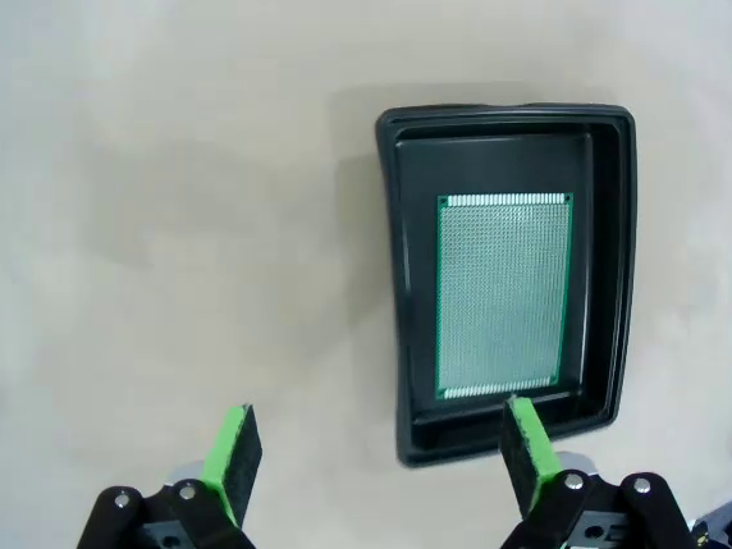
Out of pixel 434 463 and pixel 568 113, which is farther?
pixel 434 463

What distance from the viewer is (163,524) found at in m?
0.090

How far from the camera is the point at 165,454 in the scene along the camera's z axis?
0.863 ft

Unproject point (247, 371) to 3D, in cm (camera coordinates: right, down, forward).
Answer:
(-6.7, 5.5, 25.2)

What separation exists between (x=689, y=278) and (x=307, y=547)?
1.092 feet

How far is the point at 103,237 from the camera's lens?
22.5 centimetres

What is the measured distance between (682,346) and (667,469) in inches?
4.90

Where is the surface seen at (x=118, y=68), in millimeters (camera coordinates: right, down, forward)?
(-133, -109, 203)

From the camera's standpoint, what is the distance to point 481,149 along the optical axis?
0.231 m

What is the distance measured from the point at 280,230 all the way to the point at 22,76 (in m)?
0.185

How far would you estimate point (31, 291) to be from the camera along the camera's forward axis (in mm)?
228

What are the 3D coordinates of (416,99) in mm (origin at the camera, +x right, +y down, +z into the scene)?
(26, -90, 223)

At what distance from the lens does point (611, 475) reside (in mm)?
304

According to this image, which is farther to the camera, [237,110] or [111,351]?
[111,351]

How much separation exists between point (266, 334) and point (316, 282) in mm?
41

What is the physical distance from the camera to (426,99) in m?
0.223

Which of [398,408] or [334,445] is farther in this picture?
[334,445]

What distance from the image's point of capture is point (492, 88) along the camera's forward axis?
0.737 ft

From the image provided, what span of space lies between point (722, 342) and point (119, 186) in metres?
0.431

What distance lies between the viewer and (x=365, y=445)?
10.72 inches

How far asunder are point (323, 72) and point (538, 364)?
8.24 inches
